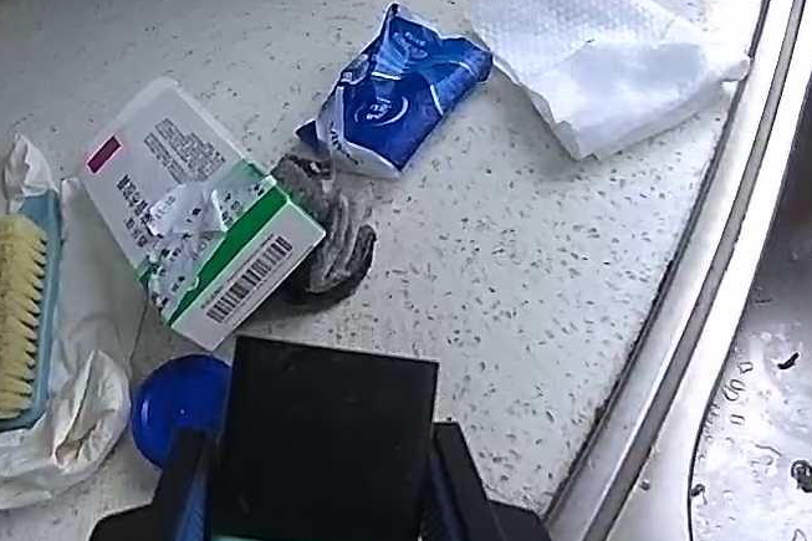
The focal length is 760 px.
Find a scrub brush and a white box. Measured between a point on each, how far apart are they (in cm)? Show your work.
Scrub brush: at (4, 310), depth ≈ 28.5 cm
White box: at (212, 249), depth ≈ 24.9 cm
Offset in the image plane ≈ 9.4 cm
Depth offset = 28.5 − 24.9 = 3.6 cm
Distance = √(offset in the image plane² + depth offset²) = √(9.4² + 3.6²) = 10.1 cm
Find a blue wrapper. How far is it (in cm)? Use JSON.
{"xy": [391, 97], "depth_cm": 31.0}
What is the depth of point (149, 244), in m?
0.268
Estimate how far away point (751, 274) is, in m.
0.259
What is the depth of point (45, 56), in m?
0.408
